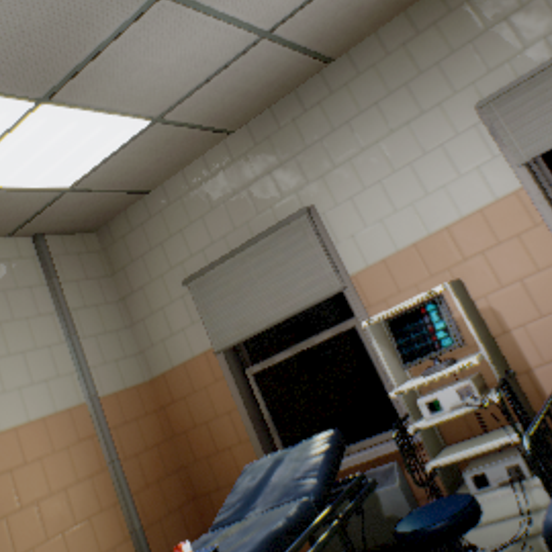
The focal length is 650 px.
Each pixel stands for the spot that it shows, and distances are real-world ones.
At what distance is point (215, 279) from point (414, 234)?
1.66m

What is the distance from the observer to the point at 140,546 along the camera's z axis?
16.8 ft

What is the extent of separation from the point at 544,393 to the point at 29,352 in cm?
356

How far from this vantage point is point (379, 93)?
4.59 m

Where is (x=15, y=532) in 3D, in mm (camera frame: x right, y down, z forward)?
(-1684, 1588, 4422)

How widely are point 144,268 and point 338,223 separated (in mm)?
1925

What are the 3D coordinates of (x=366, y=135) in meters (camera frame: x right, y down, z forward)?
(0.64, -1.03, 4.68)

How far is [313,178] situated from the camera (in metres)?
4.92

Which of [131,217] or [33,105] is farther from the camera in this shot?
[131,217]

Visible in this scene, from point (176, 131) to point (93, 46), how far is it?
60.0 inches

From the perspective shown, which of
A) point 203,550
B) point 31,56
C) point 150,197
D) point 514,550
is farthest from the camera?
point 150,197

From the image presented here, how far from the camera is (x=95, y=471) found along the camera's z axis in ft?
16.7

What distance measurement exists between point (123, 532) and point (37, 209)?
8.05 ft

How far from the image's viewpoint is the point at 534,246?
4.24m

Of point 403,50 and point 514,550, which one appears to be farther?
point 403,50

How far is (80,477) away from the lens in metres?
4.97

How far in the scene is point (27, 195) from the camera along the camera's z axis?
4615mm

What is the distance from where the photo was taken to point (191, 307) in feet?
18.4

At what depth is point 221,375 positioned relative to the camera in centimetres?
552

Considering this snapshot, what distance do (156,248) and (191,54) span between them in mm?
2364

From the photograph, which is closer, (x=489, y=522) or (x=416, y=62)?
(x=489, y=522)

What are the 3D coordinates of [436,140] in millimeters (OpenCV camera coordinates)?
(1077, -949, 4443)

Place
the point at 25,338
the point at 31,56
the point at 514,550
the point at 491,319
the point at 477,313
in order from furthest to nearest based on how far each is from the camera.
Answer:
the point at 25,338 > the point at 491,319 > the point at 477,313 > the point at 514,550 > the point at 31,56
